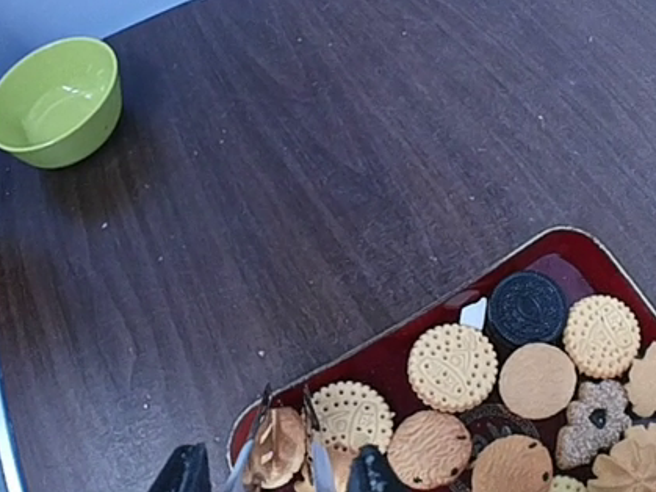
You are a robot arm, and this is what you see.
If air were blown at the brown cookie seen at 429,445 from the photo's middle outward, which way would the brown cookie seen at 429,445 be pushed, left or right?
right
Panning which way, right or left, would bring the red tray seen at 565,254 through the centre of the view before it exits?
right
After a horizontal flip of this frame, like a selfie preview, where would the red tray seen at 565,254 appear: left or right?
left
